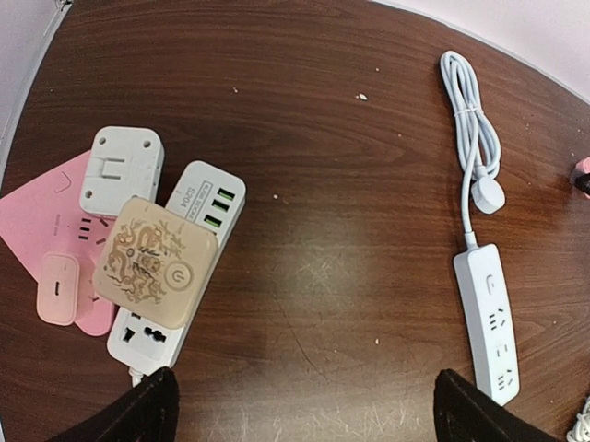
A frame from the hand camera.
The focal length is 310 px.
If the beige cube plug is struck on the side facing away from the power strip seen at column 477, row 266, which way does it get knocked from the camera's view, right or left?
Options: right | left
right

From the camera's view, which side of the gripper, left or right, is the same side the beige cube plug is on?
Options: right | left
left

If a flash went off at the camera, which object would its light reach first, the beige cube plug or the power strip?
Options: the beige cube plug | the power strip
the beige cube plug

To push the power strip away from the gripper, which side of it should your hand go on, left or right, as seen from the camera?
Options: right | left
left

